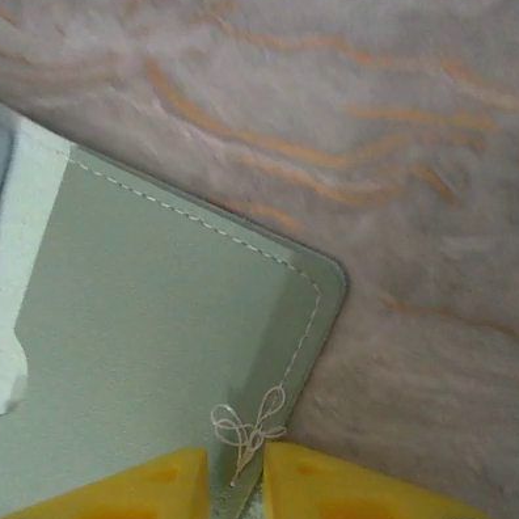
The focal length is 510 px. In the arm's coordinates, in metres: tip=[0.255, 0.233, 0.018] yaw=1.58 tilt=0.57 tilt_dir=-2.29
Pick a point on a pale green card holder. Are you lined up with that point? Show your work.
Pale green card holder: pixel (139, 308)
Where the gripper would land: (242, 465)
Gap right in the image ≈ -0.021 m
Gap up in the image ≈ 0.029 m
Image right, in the arm's axes = (cos(yaw), sin(yaw)) = (cos(1.58), sin(1.58)) = (-0.009, 1.000)
Image up, in the arm's axes = (-sin(yaw), cos(yaw)) = (-1.000, -0.009)
Move = gap right * image right + gap up * image up = -0.021 * (-0.009, 1.000) + 0.029 * (-1.000, -0.009) = (-0.029, -0.021) m
Goal = tip + move = (0.255, 0.233) + (-0.029, -0.021) = (0.226, 0.212) m
Distance to move = sqrt((-0.029)^2 + (-0.021)^2) = 0.036 m
Lined up (within 0.02 m)? 0.036 >= 0.02, so no
